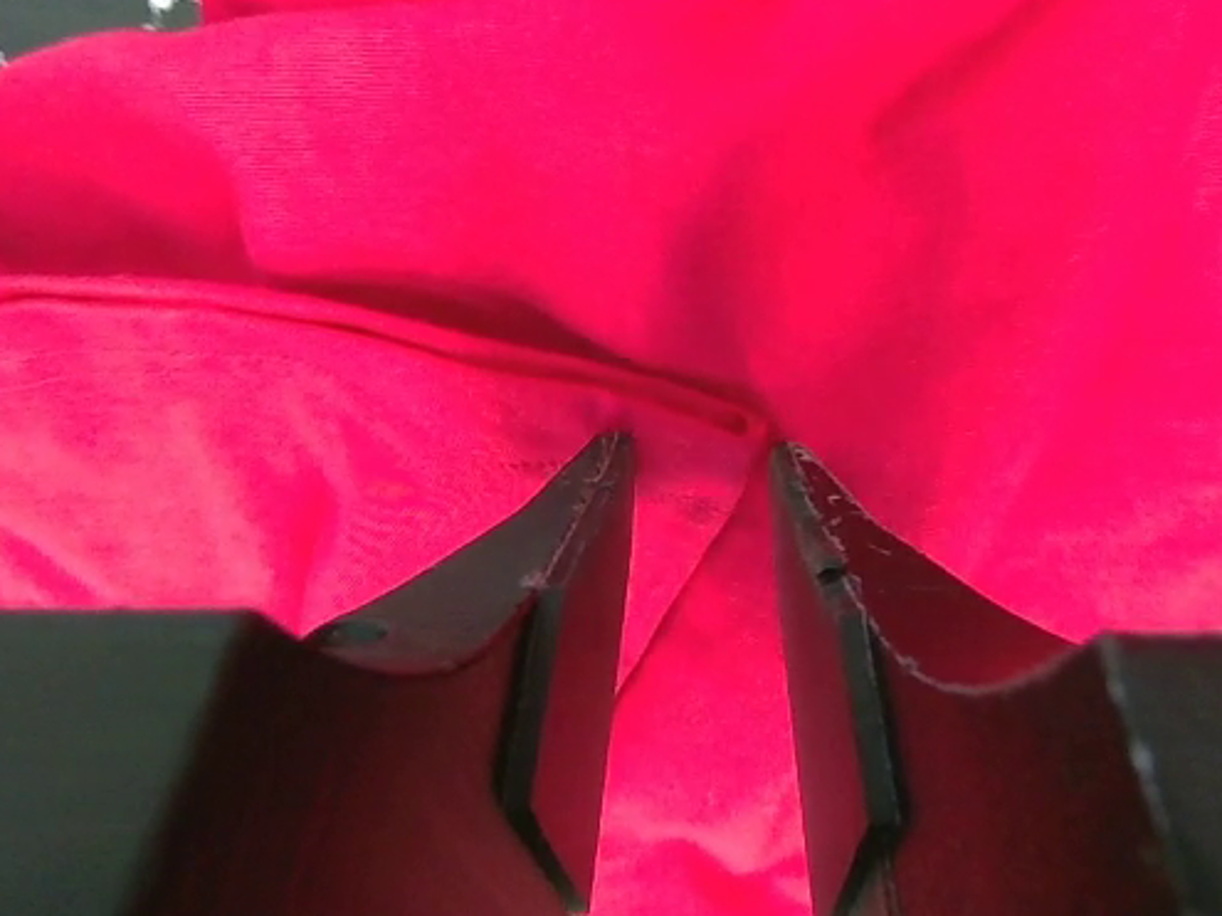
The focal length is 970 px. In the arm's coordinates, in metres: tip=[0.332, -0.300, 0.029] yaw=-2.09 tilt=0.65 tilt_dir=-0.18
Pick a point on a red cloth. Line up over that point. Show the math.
Red cloth: at (907, 117)
Going straight down, the gripper lands at: (705, 464)
Gap right in the image ≈ 0.028 m
Gap up in the image ≈ 0.054 m
Image right, in the arm's axes = (cos(yaw), sin(yaw)) = (cos(-2.09), sin(-2.09)) = (-0.496, -0.868)
Image up, in the arm's axes = (-sin(yaw), cos(yaw)) = (0.868, -0.496)
Move = gap right · image right + gap up · image up = 0.028 · (-0.496, -0.868) + 0.054 · (0.868, -0.496) = (0.033, -0.051) m
Target = tip + move = (0.332, -0.300) + (0.033, -0.051) = (0.365, -0.351) m
Length of the move = √(0.033² + (-0.051)²) = 0.061 m
Lined up to begin with (within 0.02 m)? 0.061 ≥ 0.02, so no
